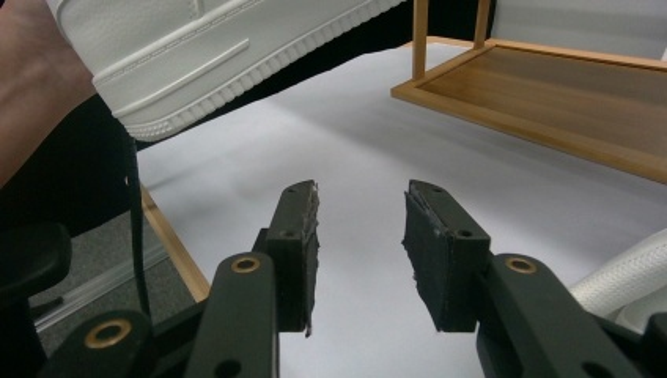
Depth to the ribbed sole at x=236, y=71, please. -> 165 millimetres
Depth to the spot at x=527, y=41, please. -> 1695 millimetres
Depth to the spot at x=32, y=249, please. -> 316 millimetres
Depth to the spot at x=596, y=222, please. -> 241 millimetres
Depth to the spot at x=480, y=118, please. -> 358 millimetres
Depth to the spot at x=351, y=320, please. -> 212 millimetres
